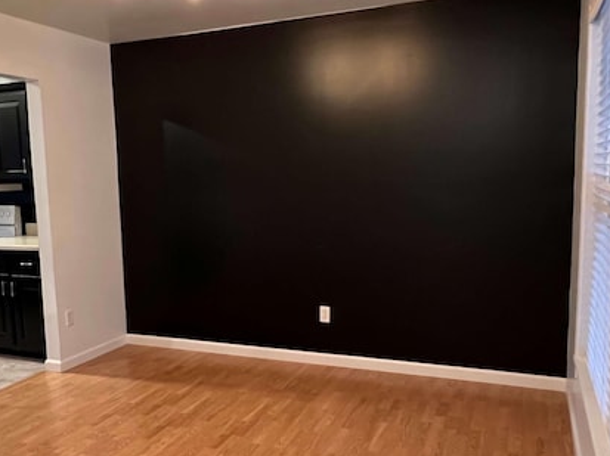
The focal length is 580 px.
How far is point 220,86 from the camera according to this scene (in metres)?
4.17

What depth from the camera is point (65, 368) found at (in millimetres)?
4014

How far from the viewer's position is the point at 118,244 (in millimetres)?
4577

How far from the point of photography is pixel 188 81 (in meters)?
4.26

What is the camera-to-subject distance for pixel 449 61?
360 centimetres

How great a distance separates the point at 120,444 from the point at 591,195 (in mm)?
2593

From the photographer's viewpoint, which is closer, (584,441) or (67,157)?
(584,441)

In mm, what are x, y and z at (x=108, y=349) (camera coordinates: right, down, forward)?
(-1543, 950, 4446)

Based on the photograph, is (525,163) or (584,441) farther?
(525,163)

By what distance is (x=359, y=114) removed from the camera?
3824 mm

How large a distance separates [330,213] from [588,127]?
1669 mm

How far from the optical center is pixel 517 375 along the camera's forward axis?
362cm

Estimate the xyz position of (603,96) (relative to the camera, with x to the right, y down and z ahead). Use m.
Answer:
(1.27, -0.56, 2.54)

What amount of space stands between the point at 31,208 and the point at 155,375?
1.97m

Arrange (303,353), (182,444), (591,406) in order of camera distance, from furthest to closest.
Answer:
(303,353), (182,444), (591,406)

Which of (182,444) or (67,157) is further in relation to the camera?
(67,157)

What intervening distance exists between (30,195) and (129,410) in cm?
236

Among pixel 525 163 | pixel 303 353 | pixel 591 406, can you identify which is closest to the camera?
pixel 591 406

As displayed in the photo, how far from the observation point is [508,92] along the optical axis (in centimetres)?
349

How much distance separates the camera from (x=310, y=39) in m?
3.90

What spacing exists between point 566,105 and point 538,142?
246 mm

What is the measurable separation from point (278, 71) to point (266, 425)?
2333 millimetres

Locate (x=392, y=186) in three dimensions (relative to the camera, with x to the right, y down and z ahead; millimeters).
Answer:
(560, -267, 3795)
